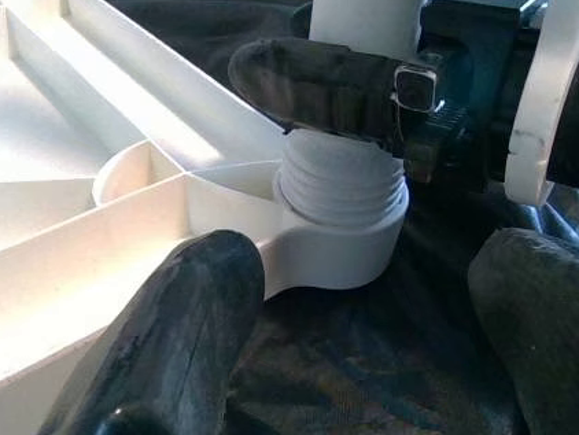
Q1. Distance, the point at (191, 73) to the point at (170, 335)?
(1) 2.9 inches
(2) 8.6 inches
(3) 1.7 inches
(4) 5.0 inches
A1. (2) 8.6 inches

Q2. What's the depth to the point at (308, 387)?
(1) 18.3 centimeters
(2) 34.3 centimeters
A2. (1) 18.3 centimeters

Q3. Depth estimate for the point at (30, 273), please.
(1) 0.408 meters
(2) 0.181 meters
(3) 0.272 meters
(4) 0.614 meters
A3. (2) 0.181 meters

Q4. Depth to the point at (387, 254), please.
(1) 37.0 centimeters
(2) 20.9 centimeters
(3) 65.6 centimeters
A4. (2) 20.9 centimeters

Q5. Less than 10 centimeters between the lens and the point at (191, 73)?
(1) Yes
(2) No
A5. (2) No

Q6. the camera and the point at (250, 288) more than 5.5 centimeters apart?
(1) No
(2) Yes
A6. (2) Yes

